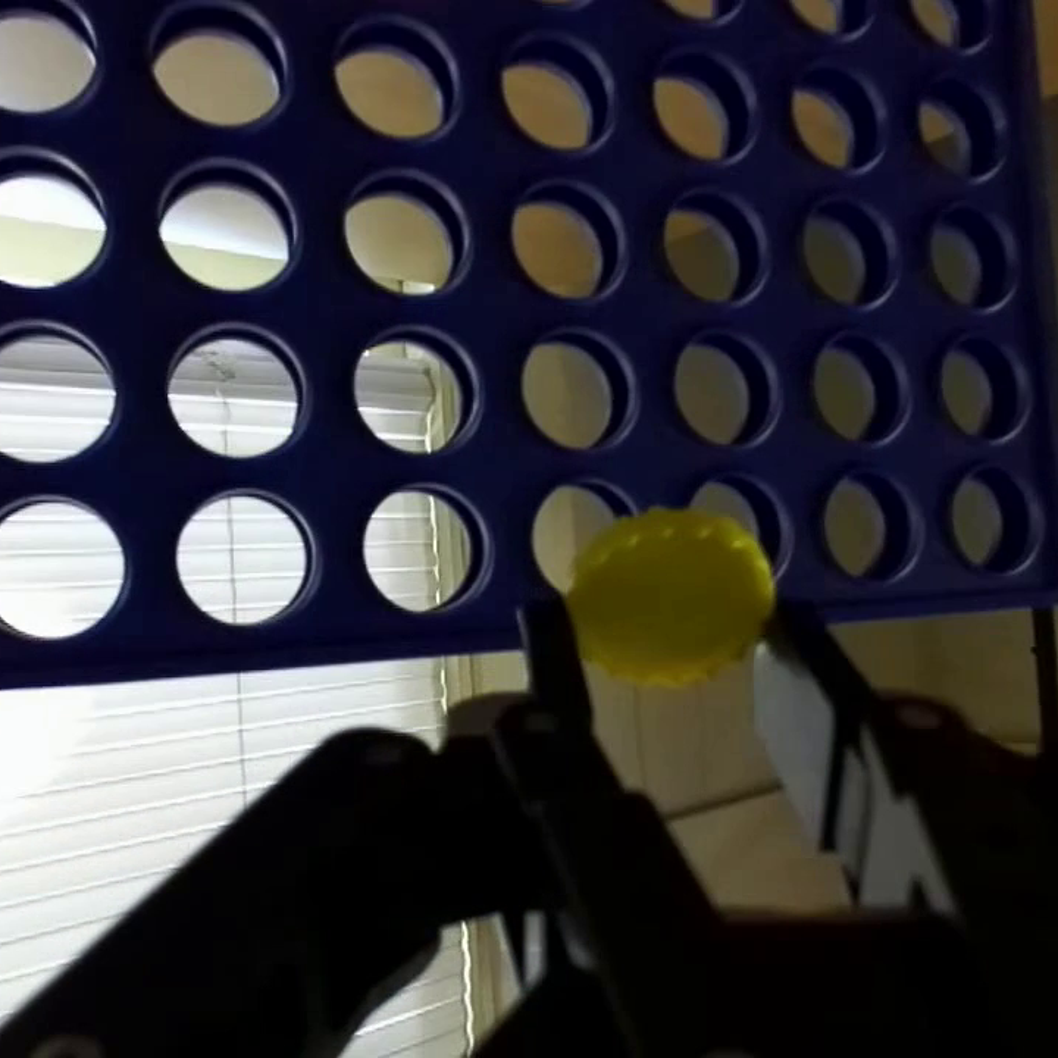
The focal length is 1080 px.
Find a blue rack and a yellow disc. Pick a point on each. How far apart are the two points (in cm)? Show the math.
Blue rack: at (491, 312), depth ≈ 22.3 cm
Yellow disc: at (673, 597), depth ≈ 16.4 cm
Offset across the image ≈ 6.2 cm
Depth offset = 22.3 - 16.4 = 5.9 cm
Straight-line distance = √(offset across the image² + depth offset²) = √(6.2² + 5.9²) = 8.6 cm
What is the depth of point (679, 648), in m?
0.167
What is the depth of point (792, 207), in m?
0.244
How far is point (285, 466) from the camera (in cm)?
20.9
